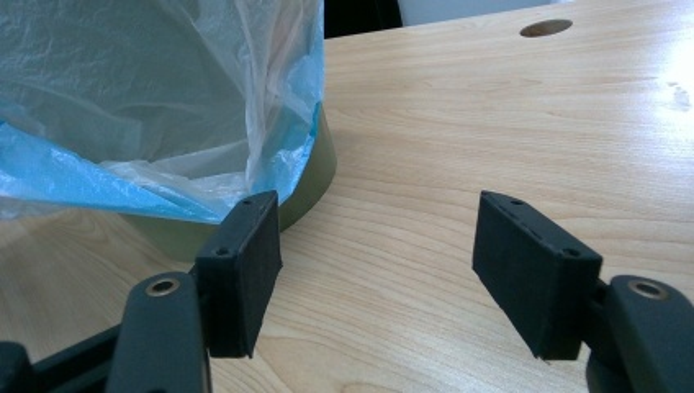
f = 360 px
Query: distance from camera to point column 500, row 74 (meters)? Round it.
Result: Around 0.32m.
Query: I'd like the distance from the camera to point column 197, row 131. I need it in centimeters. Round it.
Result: I'd say 19cm.
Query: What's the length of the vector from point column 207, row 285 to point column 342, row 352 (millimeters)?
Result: approx 106mm
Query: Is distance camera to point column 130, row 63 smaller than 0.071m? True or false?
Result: false
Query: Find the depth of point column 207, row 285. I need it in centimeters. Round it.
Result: It's roughly 7cm from the lens.
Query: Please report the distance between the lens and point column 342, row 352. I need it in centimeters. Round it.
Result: I'd say 16cm.
